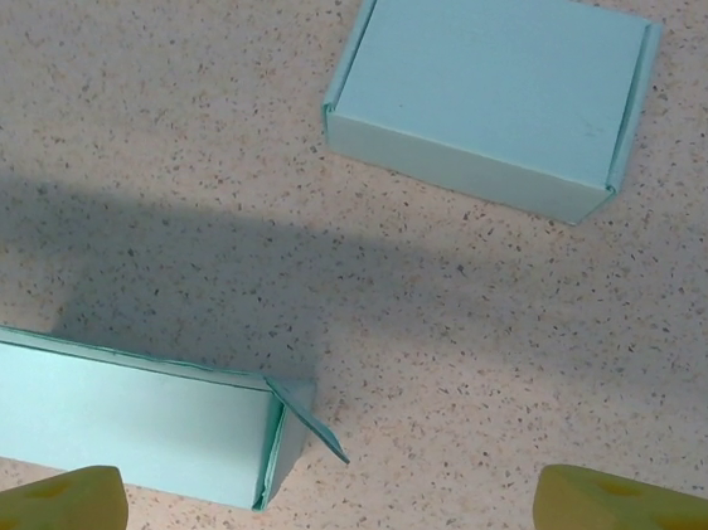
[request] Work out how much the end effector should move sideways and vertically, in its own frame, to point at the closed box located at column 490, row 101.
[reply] Right: 84 millimetres, up: 56 millimetres.
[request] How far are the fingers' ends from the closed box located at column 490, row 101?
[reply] 227 millimetres.
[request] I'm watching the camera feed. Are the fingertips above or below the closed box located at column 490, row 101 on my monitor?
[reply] Below.
